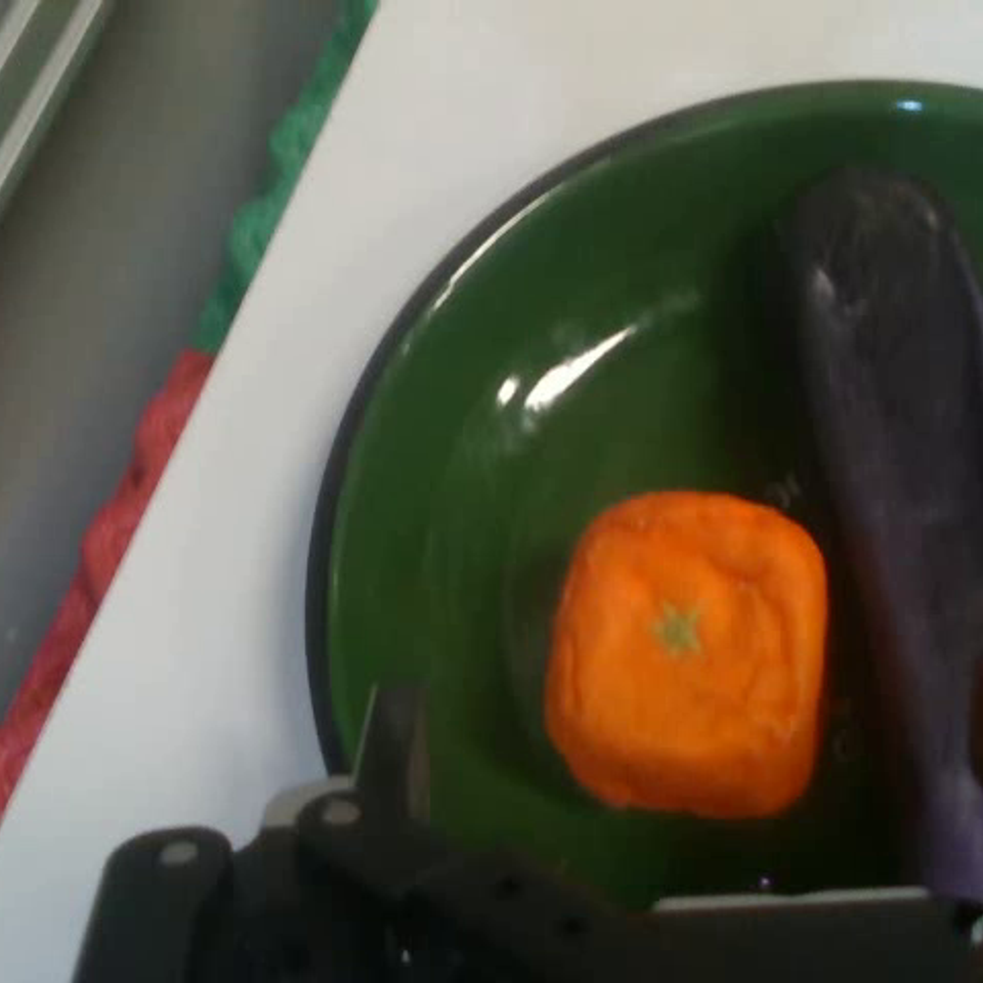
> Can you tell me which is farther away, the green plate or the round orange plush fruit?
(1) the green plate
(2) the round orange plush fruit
1
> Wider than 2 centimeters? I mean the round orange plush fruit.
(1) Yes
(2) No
1
